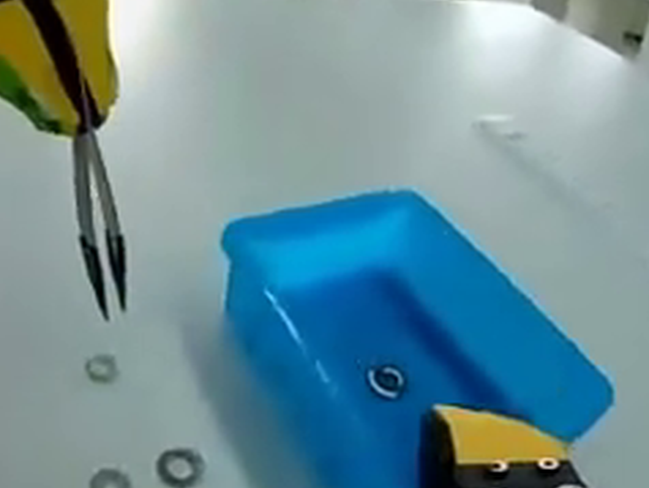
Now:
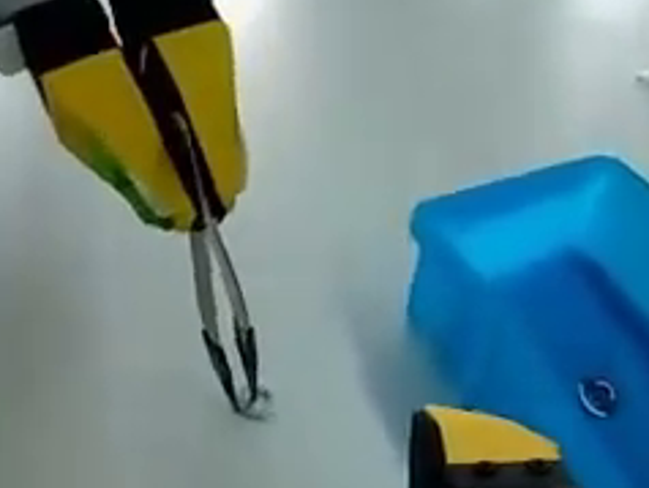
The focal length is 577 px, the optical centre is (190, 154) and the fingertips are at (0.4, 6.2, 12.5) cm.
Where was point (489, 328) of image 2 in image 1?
[288, 323]
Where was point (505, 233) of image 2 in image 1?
[311, 250]
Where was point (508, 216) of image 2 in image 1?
[313, 237]
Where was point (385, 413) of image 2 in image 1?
[203, 381]
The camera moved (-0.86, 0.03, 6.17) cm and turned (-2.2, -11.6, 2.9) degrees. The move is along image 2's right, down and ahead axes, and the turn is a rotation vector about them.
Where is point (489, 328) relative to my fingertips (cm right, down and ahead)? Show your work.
In image 1: (288, 323)
Lens distortion: too large to triangulate
Depth by eye ≈ 15.8 cm
Right of the camera ≈ 9.4 cm
Down from the camera ≈ 5.5 cm
From the fingertips = (right, down, depth) − fingertips = (9.4, 5.5, 15.8) − (0.4, 6.2, 12.5) = (9.0, -0.7, 3.3) cm
Between the fingers? no
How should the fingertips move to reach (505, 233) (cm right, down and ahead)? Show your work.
In image 1: (311, 250)
Lens distortion: too large to triangulate
Depth by eye ≈ 21.1 cm
Right of the camera ≈ 13.0 cm
Down from the camera ≈ 3.2 cm
From the fingertips = (right, down, depth) − fingertips = (13.0, 3.2, 21.1) − (0.4, 6.2, 12.5) = (12.6, -3.0, 8.6) cm
Between the fingers? no
